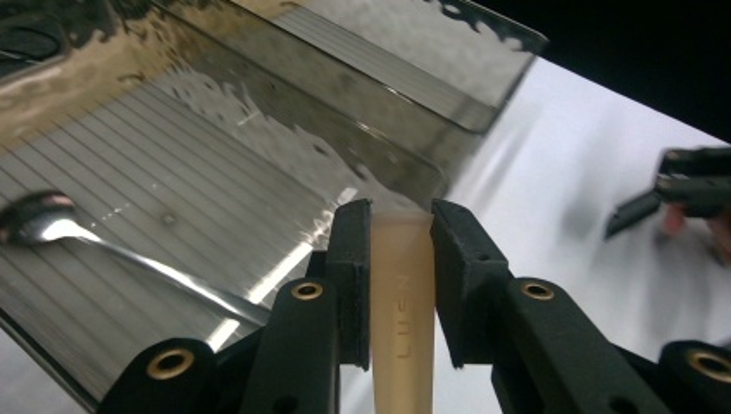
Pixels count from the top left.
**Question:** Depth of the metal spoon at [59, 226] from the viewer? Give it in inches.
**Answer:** Around 8.2 inches.

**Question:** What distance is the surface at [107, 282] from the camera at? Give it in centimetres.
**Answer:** The surface at [107, 282] sits about 19.7 centimetres away.

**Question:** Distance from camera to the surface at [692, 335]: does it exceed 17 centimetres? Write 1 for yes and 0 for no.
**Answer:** 1

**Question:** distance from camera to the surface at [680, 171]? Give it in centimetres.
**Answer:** Around 24.3 centimetres.

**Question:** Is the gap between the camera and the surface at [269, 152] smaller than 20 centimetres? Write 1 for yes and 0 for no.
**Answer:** 0

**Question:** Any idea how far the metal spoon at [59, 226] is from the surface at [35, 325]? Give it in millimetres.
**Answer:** About 55 millimetres, straight-line.

